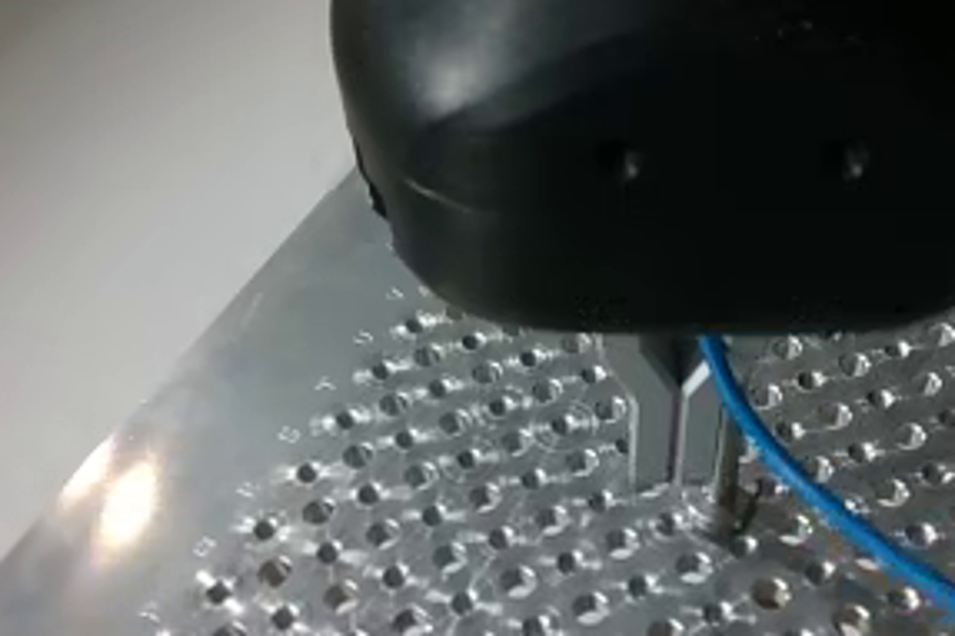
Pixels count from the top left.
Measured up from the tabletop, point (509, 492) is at 0.0 cm.
